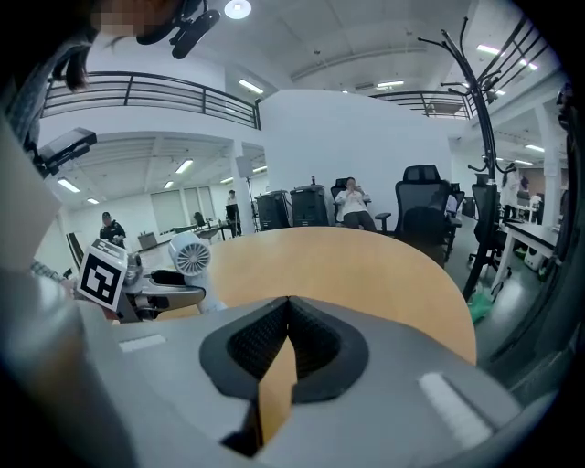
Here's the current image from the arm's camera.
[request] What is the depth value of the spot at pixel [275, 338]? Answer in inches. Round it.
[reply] Around 3 inches.
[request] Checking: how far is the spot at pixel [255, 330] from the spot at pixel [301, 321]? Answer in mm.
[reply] It's about 32 millimetres.
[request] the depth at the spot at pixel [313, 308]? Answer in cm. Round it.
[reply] 8 centimetres or so.
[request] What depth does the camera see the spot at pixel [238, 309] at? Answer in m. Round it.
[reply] The spot at pixel [238, 309] sits about 0.08 metres away.
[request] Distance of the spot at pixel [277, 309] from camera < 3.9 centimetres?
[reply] No
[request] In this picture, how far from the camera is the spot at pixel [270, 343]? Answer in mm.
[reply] About 80 millimetres.
